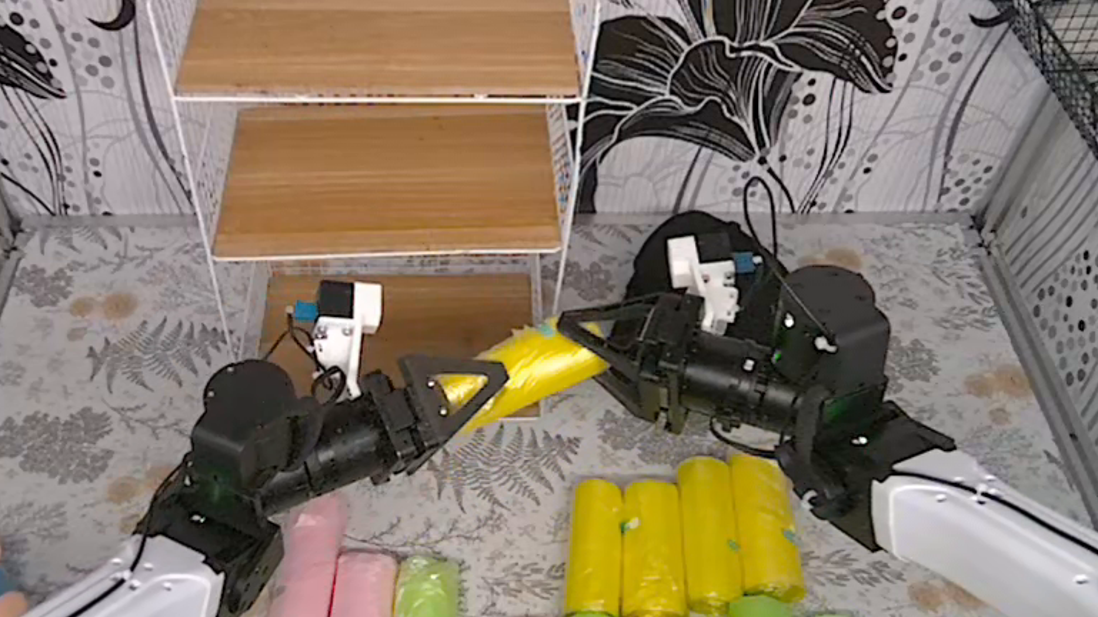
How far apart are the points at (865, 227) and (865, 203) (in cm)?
4.6
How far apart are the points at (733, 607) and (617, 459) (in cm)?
18.6
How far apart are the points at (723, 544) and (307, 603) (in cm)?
37.2
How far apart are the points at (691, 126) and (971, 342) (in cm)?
38.1
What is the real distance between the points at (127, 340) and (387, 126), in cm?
38.8
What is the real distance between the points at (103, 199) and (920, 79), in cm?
94.1
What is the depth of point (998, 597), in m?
0.555
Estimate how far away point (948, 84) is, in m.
1.147
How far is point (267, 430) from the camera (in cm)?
64.2
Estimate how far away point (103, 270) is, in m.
1.194
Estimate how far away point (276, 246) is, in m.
0.882
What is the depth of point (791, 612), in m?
0.916
